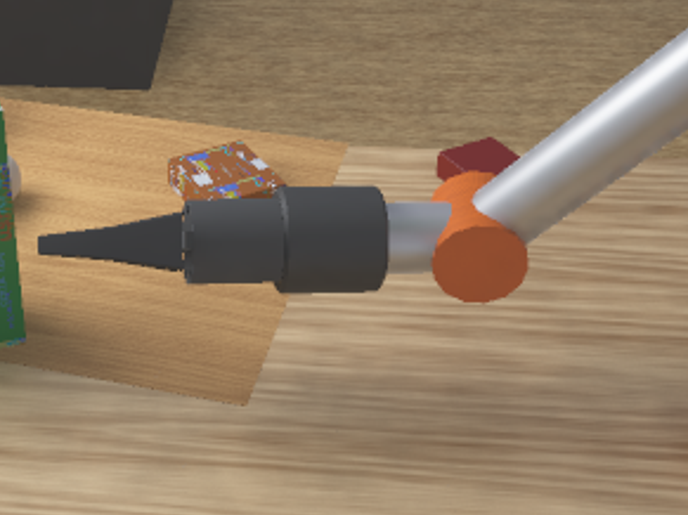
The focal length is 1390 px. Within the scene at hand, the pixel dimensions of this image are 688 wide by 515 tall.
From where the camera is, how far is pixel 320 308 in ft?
3.662

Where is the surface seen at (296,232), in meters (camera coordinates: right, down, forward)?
(-0.032, -0.017, 0.937)

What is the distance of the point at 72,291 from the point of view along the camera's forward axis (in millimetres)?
1115

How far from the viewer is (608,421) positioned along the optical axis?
1.026 metres

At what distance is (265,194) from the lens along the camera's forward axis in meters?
1.209

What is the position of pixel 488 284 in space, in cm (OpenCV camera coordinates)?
(9.7, 1.9, 98.0)

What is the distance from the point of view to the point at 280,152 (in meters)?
1.311

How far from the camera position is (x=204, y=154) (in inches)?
49.16

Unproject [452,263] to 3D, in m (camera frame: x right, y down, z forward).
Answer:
(0.072, 0.004, 0.971)

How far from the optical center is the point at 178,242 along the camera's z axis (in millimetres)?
929

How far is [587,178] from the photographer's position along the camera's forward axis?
3.033ft

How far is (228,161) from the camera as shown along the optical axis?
4.070 feet
